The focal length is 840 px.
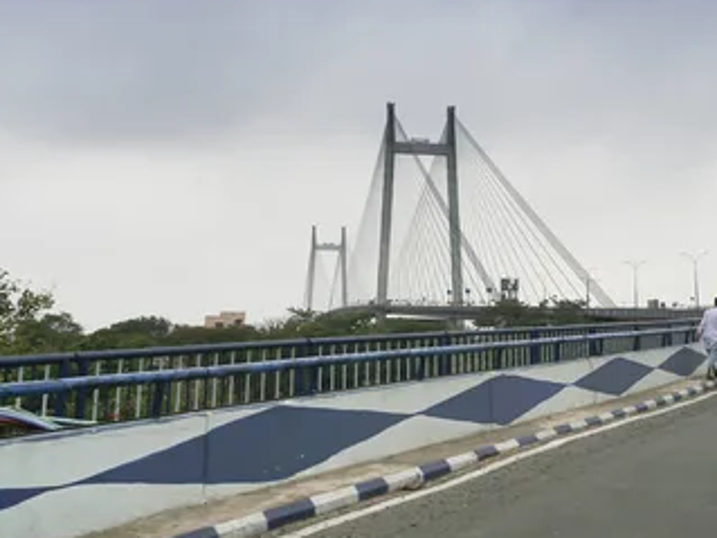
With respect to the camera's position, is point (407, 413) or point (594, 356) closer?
point (407, 413)

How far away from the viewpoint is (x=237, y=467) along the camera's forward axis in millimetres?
7958

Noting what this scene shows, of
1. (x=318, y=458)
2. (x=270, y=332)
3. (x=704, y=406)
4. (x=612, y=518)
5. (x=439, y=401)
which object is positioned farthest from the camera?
(x=270, y=332)

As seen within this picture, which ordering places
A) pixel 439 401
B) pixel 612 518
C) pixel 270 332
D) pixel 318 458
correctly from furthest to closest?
pixel 270 332, pixel 439 401, pixel 318 458, pixel 612 518

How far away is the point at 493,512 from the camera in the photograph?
7.64 m

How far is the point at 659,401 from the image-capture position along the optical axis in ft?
52.2

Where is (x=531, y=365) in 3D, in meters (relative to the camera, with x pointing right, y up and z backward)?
(2.81, -1.55, -13.72)

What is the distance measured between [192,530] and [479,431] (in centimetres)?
593

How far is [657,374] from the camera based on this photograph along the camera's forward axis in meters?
18.4

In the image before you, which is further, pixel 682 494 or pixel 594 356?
pixel 594 356

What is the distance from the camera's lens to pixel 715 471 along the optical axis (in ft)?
29.8

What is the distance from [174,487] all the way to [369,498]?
1.97m

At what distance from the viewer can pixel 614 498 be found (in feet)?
26.2

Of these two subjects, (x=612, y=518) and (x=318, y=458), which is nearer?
(x=612, y=518)

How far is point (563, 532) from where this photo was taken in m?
6.81

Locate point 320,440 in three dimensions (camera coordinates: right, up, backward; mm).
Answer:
(-385, -1759, -8951)

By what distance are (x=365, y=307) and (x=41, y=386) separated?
5276 cm

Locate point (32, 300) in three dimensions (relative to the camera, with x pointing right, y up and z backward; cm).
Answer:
(-955, -89, -2543)

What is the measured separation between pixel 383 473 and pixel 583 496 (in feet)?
6.79

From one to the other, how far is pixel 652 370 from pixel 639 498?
10.8m

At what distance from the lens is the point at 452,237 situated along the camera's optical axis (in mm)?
51674

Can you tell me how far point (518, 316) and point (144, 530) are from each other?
55.3m

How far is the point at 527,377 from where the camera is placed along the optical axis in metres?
13.2
